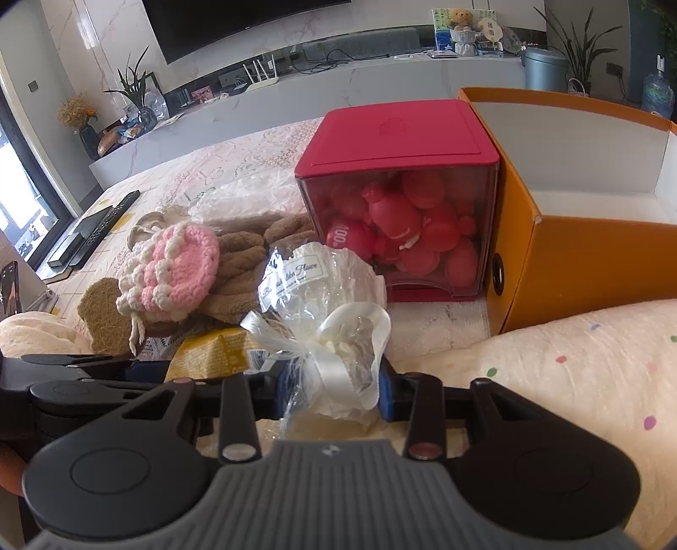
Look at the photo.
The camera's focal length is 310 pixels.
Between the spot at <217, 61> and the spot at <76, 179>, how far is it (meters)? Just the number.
1.69
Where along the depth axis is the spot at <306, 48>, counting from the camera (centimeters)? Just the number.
149
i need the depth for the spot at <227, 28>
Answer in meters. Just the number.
1.30
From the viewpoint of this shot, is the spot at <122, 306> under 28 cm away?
Yes
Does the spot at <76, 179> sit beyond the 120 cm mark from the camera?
Yes
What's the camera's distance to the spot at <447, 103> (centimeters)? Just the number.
21
